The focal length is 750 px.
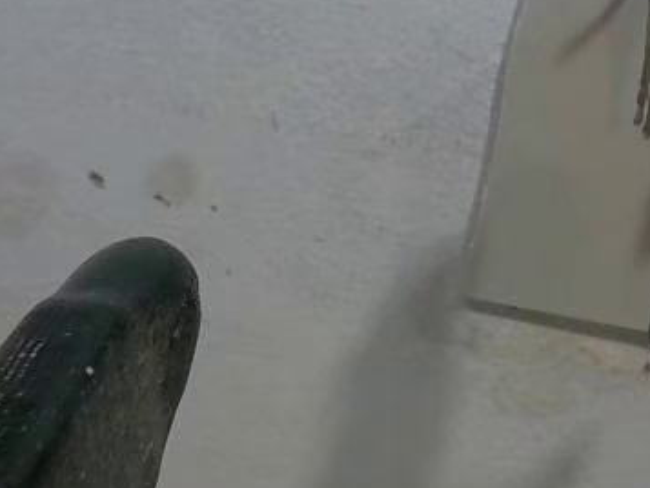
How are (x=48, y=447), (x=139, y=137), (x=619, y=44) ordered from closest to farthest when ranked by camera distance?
(x=48, y=447), (x=619, y=44), (x=139, y=137)

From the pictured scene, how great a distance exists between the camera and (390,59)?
0.313 meters

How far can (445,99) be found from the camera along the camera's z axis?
1.027ft

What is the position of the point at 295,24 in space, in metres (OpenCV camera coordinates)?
(-0.012, -0.095, 0.319)

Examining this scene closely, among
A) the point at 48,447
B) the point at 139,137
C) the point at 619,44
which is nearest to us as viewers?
the point at 48,447

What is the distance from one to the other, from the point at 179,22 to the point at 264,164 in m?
0.073

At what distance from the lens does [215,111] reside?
0.341 metres

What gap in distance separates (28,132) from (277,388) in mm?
176

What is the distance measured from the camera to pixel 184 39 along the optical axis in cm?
33.3

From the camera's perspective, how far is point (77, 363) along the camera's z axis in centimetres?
7.0

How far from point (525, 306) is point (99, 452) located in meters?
0.285

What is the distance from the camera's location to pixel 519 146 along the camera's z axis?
0.310 meters

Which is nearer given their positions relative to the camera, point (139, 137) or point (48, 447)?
point (48, 447)

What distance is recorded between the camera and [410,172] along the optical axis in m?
0.327

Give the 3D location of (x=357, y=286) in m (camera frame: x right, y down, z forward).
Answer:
(0.016, 0.020, 0.351)

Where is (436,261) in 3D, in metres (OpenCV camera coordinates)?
(0.051, 0.008, 0.337)

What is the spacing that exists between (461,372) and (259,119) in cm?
15.2

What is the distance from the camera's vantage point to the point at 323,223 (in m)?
0.345

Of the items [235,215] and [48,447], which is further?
[235,215]

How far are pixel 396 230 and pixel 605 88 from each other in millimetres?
109

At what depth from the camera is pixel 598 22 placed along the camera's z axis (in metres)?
0.286

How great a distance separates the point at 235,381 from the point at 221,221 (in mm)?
86
